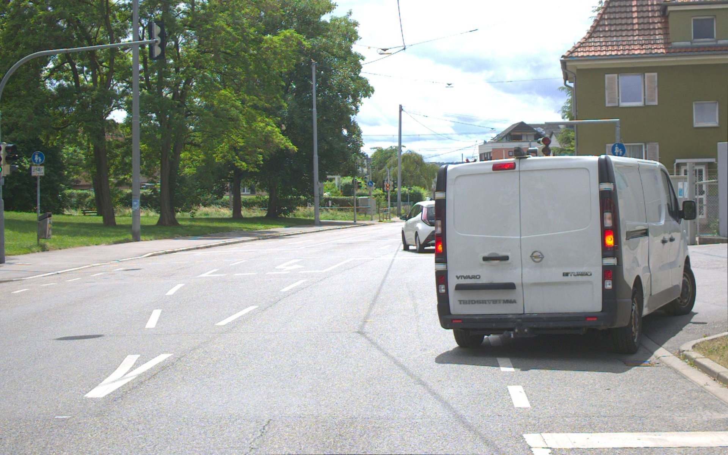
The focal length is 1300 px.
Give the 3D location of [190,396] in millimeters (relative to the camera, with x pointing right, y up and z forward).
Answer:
(-1344, -1352, 10215)

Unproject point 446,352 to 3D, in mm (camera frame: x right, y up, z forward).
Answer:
(866, -1310, 13219)

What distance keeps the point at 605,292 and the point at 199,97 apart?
55.2m

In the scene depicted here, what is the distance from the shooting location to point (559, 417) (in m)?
9.20

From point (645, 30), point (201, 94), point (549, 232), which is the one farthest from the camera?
point (201, 94)

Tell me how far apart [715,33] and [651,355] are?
148 ft

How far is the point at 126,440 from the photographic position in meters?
8.32

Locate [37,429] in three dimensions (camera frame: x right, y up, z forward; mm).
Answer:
(-2187, -1386, 8778)

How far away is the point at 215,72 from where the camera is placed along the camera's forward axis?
62882 millimetres

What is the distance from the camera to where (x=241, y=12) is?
59.5 metres

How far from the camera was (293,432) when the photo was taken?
8867 millimetres

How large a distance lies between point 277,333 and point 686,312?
4.99 metres

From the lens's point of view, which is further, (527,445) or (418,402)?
(418,402)

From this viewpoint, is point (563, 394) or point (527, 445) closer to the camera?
point (527, 445)

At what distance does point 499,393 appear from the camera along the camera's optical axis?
10.2m

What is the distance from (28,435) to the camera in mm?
8489

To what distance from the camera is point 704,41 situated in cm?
5090

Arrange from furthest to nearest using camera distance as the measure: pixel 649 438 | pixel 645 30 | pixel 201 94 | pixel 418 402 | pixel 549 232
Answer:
pixel 201 94 → pixel 645 30 → pixel 549 232 → pixel 418 402 → pixel 649 438

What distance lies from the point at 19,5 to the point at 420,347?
176ft

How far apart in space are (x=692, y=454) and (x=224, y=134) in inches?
2462

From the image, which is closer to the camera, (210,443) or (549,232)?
(210,443)

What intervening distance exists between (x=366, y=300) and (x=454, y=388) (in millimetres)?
9281

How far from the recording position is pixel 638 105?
168 ft
